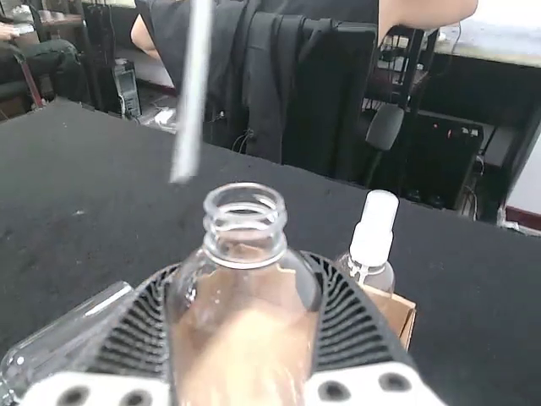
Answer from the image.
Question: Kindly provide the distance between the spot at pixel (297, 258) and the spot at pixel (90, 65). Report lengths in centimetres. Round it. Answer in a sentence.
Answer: The distance of the spot at pixel (297, 258) from the spot at pixel (90, 65) is about 180 centimetres.

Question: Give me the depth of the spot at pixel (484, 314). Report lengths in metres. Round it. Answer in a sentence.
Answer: The estimated depth of the spot at pixel (484, 314) from the camera is 0.32 metres.

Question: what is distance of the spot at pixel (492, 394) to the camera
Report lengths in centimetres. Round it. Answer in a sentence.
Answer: The spot at pixel (492, 394) appears at a camera distance of 26 centimetres.

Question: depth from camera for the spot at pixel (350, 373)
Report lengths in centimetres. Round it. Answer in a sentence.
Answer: Looking through the camera, the spot at pixel (350, 373) is about 8 centimetres away.

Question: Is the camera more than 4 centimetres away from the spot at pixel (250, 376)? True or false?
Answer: true

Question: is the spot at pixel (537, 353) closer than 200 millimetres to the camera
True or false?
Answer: false

